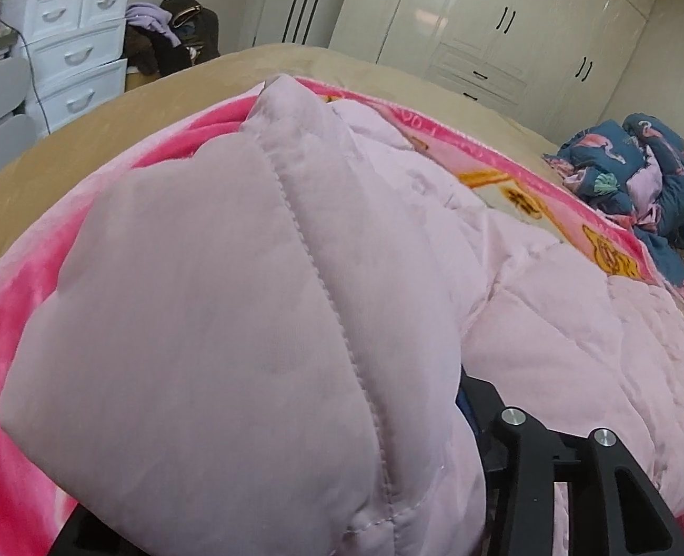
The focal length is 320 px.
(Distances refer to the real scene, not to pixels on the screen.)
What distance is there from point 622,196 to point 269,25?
3.238m

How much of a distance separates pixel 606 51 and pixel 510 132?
202.3 centimetres

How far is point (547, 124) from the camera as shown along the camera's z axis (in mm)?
2153

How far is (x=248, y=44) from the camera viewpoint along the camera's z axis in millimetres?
2559

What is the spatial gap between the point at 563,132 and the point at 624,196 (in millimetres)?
2077

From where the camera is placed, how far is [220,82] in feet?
1.866

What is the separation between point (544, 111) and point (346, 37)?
1.745 metres

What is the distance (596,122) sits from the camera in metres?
1.981

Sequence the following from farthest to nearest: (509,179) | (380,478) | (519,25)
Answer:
1. (519,25)
2. (509,179)
3. (380,478)

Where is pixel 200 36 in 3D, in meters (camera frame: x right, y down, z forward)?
(-0.881, -1.412, 1.387)

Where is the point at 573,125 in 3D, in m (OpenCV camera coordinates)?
(2.005, -1.366, 2.082)

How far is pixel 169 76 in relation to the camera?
0.575 m

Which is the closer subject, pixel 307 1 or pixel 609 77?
pixel 609 77

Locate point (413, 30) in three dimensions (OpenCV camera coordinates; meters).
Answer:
(0.493, -1.872, 1.876)

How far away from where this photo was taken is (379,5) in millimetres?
1767

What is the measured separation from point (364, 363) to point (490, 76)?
278.3 cm

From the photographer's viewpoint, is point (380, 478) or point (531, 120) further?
point (531, 120)

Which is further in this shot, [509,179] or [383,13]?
[383,13]

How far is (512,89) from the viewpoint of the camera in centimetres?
203.8

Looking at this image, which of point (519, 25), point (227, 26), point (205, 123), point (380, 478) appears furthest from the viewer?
point (227, 26)

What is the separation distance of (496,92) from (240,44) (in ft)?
8.196

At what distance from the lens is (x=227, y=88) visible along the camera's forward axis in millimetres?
547

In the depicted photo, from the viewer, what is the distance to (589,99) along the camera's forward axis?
73.33 inches
